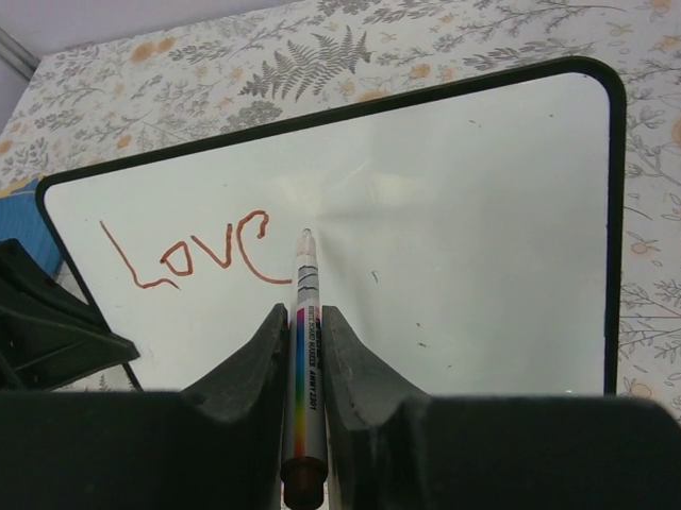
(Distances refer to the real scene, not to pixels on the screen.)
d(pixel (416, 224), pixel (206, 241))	4.4 inches
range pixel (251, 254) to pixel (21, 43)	29.7 inches
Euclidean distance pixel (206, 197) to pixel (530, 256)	6.4 inches
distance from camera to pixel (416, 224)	8.9 inches
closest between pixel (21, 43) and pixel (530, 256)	pixel (530, 256)
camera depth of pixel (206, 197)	9.3 inches
